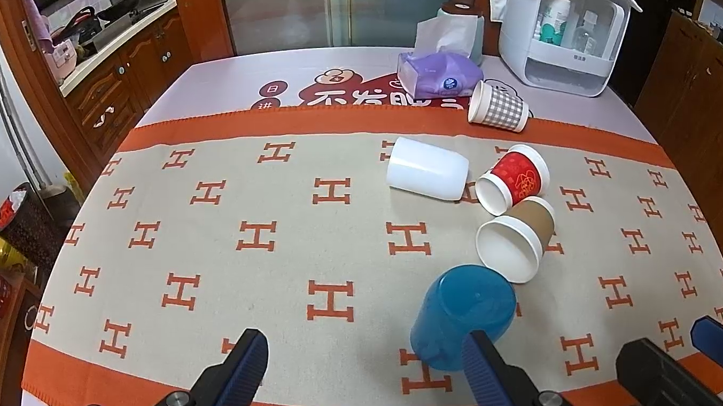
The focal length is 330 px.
Toward the white plastic cup at 427,169, the blue plastic cup at 458,320 must move in the image in this vertical direction: up.
depth from camera, the red paper cup at 514,178 vs the blue plastic cup at 458,320: farther
Going from the blue plastic cup at 458,320 to the checked paper cup at 498,105 in camera left/right, up/down and forward/back terms: 0.145 meters right, 0.274 meters up and 0.241 meters forward.
Pushing the brown-sleeved paper cup at 517,240 to the purple tissue pack moves it, in depth from the camera, farther
